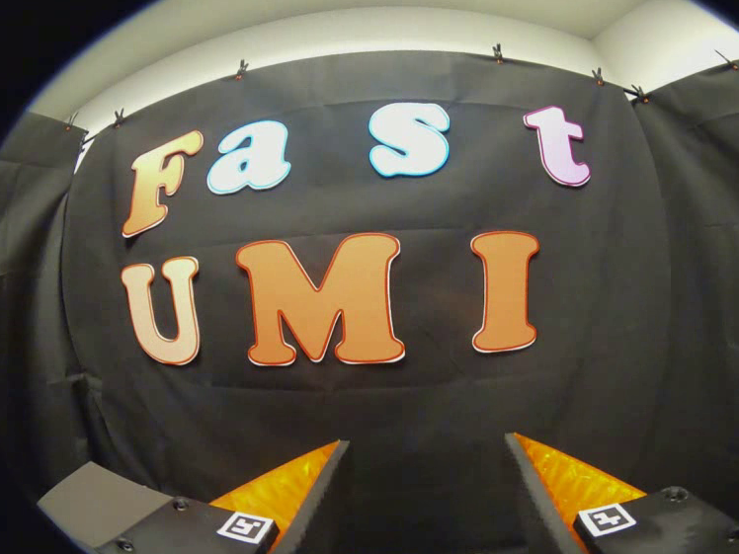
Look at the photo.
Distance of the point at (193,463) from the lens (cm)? 71.2
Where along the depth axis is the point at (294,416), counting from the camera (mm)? 686
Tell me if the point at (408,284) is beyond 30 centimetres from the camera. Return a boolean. True
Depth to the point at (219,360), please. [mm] 699
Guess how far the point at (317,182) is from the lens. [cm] 69.1
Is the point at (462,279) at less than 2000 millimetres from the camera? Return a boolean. True
